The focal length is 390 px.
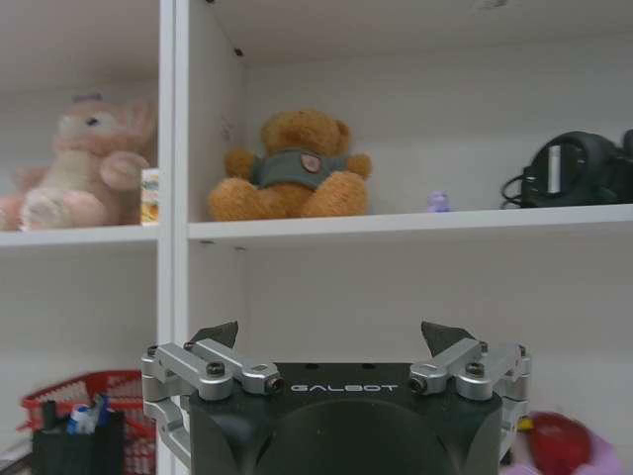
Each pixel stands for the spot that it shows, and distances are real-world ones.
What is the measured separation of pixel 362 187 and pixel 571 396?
19.11 inches

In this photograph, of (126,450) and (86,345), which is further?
(86,345)

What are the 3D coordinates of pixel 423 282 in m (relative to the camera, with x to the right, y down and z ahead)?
(0.189, 0.072, 0.652)

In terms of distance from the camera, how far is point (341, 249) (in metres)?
0.67

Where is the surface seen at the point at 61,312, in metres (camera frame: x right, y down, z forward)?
(-0.480, 0.138, 0.735)

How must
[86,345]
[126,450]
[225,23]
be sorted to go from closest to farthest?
[126,450] → [225,23] → [86,345]

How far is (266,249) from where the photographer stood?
0.69 m

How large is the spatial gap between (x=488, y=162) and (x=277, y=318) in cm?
45.1

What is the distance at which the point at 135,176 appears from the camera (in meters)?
0.61

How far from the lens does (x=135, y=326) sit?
2.342 feet

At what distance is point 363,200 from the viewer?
483 mm

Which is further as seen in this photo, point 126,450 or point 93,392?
point 93,392

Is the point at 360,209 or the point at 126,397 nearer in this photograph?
the point at 360,209

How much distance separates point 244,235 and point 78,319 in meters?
0.48

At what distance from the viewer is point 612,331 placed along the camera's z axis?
60.8 cm

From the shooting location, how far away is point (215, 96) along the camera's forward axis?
56.9 centimetres

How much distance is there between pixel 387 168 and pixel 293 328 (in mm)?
324

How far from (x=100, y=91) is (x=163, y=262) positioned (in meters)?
0.50

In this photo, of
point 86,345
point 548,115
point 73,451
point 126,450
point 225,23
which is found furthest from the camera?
point 86,345

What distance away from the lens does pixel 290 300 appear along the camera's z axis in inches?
26.85

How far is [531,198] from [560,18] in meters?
0.33

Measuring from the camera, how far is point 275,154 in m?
0.59

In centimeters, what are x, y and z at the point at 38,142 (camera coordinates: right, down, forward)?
(-54.9, -19.7, 76.7)
